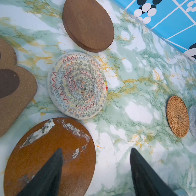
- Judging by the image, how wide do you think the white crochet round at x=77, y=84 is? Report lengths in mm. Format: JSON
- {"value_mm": 103}
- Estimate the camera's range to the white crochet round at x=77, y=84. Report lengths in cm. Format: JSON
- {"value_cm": 17.9}
